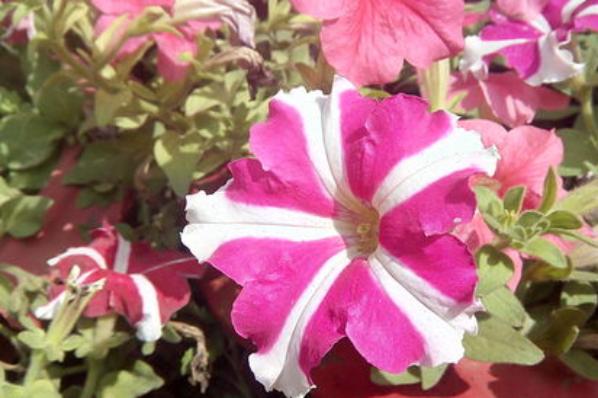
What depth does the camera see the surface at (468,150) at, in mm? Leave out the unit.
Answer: 261
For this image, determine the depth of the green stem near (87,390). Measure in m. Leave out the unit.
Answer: 0.343
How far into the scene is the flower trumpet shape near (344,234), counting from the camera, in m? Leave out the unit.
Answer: 0.288
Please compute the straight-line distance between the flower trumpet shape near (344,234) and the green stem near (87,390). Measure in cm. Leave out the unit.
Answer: 10.5
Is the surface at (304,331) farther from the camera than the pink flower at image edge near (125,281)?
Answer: no
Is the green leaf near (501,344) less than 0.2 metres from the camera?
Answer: no
